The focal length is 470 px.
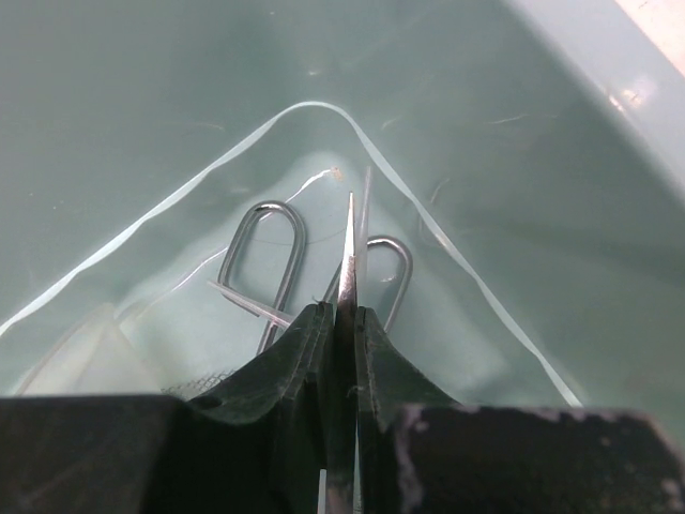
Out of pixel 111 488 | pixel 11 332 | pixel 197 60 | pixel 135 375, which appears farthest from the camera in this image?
pixel 135 375

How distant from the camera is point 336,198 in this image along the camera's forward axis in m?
0.204

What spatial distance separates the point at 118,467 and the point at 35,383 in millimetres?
194

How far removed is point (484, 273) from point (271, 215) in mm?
94

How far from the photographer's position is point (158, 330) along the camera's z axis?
0.204m

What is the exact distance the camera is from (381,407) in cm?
6.9

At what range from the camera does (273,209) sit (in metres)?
0.205

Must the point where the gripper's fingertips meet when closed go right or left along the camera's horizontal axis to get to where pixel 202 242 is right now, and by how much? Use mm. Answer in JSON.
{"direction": "left", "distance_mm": 61}

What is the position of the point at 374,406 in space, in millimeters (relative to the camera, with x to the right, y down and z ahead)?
(5, 23, 71)

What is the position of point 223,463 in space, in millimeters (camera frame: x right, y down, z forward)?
(-12, 20, 46)

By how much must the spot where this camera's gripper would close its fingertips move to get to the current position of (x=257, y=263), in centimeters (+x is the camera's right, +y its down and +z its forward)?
(-3.8, -1.5, 5.5)

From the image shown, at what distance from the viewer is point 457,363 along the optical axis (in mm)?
194

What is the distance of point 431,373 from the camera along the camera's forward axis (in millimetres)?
194

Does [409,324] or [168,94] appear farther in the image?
[409,324]

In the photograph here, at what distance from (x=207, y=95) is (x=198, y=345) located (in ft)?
0.341

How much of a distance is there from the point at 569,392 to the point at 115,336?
19.0 centimetres

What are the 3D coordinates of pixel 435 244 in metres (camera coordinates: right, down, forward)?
(0.040, -0.005, 0.201)

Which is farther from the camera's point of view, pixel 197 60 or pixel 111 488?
pixel 197 60

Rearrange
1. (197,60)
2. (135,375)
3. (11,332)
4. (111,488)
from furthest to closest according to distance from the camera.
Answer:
(135,375)
(11,332)
(197,60)
(111,488)

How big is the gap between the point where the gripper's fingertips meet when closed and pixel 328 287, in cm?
4.6

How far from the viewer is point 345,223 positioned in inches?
7.96

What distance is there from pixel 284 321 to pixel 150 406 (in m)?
0.164

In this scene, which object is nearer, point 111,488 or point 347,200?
point 111,488

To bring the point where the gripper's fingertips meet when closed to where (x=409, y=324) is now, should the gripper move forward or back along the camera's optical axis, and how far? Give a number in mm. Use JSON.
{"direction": "forward", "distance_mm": 48}

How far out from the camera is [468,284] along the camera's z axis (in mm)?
199

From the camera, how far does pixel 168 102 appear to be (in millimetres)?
154

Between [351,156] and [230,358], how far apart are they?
0.101 meters
